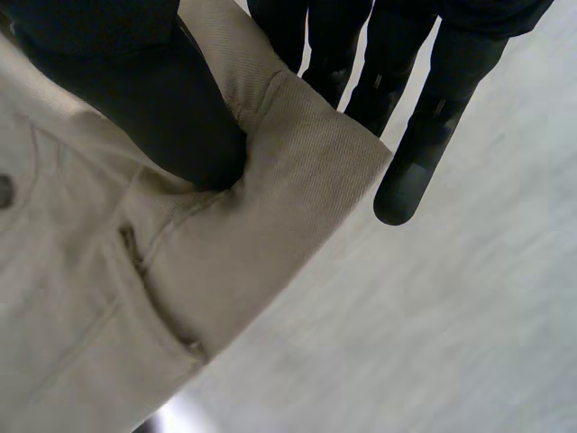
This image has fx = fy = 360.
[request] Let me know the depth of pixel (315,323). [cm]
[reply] 51.8 cm
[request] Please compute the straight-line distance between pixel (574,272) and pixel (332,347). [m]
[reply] 0.365 m
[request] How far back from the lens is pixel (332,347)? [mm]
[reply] 514 mm
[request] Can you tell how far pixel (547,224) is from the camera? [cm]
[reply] 51.3 cm
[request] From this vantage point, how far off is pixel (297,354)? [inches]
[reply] 20.3 in
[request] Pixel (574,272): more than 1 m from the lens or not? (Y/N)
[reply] N
